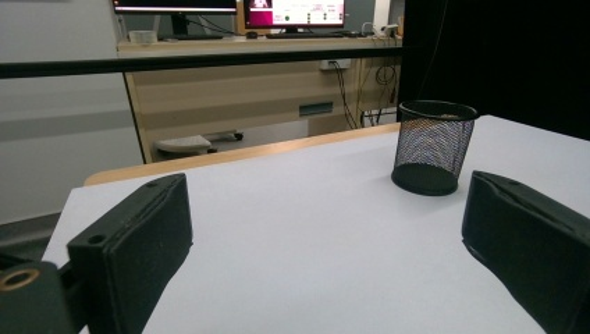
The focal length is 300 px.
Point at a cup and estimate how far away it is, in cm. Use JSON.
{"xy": [437, 121], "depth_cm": 32.7}
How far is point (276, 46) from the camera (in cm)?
142.0
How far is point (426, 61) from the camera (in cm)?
144.0
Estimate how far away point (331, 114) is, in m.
1.755
